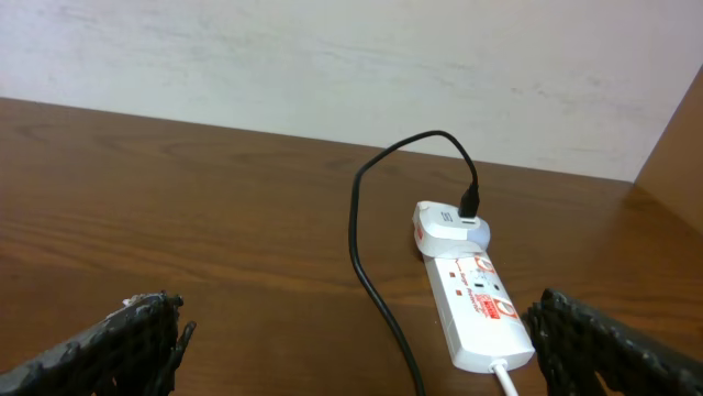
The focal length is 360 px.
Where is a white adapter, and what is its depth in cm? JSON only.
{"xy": [489, 342], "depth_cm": 26.4}
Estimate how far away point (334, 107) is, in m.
0.59
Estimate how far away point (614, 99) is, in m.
0.58
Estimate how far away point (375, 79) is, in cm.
56.7
